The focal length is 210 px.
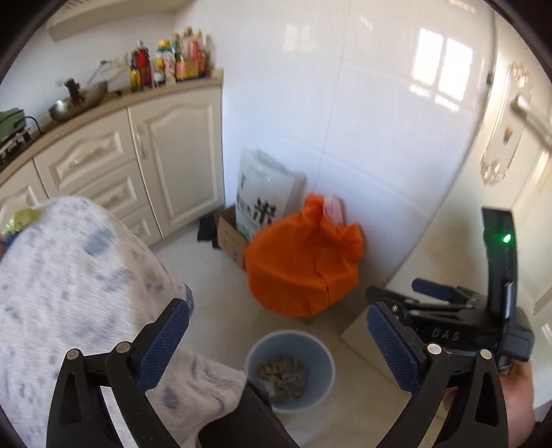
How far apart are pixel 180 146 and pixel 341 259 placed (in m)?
0.765

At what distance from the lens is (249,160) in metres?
0.725

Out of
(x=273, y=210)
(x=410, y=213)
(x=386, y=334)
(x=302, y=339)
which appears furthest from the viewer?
(x=273, y=210)

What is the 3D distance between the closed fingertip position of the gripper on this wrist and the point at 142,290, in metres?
0.122

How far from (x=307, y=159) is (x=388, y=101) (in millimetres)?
330

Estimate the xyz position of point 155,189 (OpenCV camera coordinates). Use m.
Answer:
(-0.521, -0.219, 0.815)

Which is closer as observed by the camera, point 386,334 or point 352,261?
point 386,334

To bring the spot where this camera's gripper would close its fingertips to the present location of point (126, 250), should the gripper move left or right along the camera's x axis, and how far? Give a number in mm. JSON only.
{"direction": "left", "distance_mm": 148}

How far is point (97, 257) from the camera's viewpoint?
162 millimetres

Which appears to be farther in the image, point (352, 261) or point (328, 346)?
point (328, 346)

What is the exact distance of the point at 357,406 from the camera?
2.006 ft

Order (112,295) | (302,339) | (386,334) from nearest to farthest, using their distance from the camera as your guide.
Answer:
(386,334), (112,295), (302,339)

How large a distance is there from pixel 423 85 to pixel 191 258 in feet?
3.747

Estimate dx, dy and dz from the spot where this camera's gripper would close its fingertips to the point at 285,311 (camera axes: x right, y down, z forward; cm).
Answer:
(2.9, 17.9, 50.2)

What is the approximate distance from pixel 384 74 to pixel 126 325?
0.626 m

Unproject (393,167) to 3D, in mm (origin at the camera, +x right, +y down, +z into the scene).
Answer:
(299, -187, 475)

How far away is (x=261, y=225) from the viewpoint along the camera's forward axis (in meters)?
0.790

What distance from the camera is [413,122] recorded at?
0.373 meters

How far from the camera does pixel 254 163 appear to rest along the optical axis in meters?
0.705

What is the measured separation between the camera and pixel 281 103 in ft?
1.995

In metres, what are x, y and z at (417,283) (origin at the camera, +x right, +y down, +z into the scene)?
(0.173, 0.052, 0.222)

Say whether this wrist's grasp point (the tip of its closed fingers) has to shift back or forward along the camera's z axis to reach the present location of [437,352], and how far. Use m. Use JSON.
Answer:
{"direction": "back", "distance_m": 0.072}

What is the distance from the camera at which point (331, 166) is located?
2.018 feet

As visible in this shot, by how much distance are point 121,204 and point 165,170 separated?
237 mm

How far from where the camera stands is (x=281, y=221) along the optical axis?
2.080 ft

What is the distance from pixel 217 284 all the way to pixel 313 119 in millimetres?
782

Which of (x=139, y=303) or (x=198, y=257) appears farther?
(x=198, y=257)
